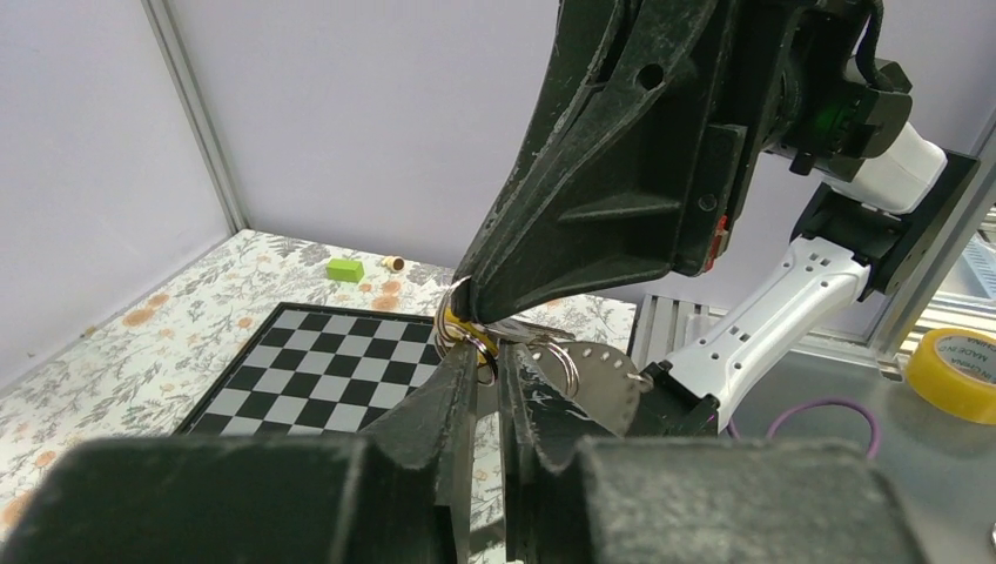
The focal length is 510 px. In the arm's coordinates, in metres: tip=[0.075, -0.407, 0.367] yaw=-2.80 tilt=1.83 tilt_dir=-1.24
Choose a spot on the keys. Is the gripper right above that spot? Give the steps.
Keys: pixel (470, 329)
Going straight down, the gripper lands at: (492, 350)
Offset right in the picture ≈ -0.006 m
Offset up in the picture ≈ -0.005 m (as if seen from straight overhead; perspective puts the point's pixel above the landing spot)
Picture right, in the arm's axes = (cos(yaw), sin(yaw)) = (cos(-2.80), sin(-2.80)) = (-0.942, -0.335)
Picture up, in the arm's axes = (-sin(yaw), cos(yaw)) = (0.335, -0.942)
Move = offset right × picture right + offset up × picture up = -0.006 × (-0.942, -0.335) + (-0.005) × (0.335, -0.942) = (0.004, 0.007) m
Goal = tip + move = (0.075, -0.407) + (0.004, 0.007) = (0.079, -0.400) m
Length of the move = √(0.004² + 0.007²) = 0.008 m
Lined up (within 0.02 m)? 0.008 < 0.02, so yes
